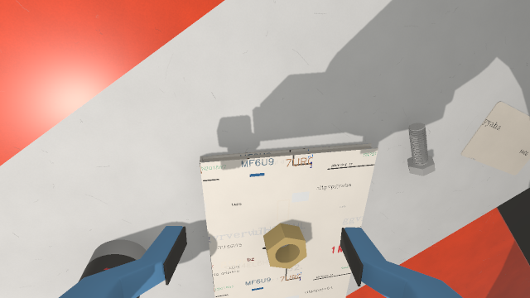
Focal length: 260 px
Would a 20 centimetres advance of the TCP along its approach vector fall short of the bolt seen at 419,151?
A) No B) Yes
A
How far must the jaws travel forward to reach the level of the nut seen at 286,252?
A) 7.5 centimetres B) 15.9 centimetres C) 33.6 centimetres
A
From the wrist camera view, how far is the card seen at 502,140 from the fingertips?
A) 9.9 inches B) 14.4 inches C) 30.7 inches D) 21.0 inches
A
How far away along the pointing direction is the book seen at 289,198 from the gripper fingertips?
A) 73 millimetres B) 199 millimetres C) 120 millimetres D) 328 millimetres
A
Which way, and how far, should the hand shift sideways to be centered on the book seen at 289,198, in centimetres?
Right 2.0 centimetres
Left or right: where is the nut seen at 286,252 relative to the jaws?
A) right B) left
A
